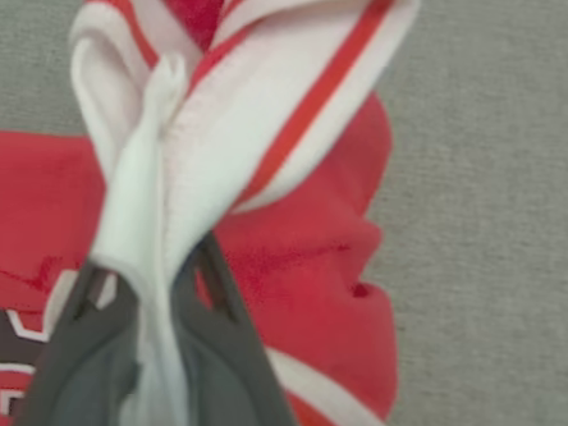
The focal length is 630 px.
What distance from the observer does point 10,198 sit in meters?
0.193

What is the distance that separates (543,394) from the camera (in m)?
0.219

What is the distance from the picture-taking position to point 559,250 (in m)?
0.238

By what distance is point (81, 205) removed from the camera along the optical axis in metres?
0.194

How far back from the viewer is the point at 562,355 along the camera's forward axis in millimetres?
225

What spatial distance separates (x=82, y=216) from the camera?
7.52 inches

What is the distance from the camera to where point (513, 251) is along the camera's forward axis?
233mm

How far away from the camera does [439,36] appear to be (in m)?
0.262

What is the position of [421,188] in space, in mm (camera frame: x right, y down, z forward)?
(47, -9, 234)

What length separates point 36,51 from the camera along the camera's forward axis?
224 mm

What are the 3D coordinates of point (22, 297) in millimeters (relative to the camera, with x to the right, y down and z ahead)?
(-82, 27, 185)

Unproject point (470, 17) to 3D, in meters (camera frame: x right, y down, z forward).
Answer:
(0.074, -0.080, 0.269)

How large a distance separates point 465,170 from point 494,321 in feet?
0.178

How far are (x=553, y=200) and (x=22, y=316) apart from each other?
0.622ft
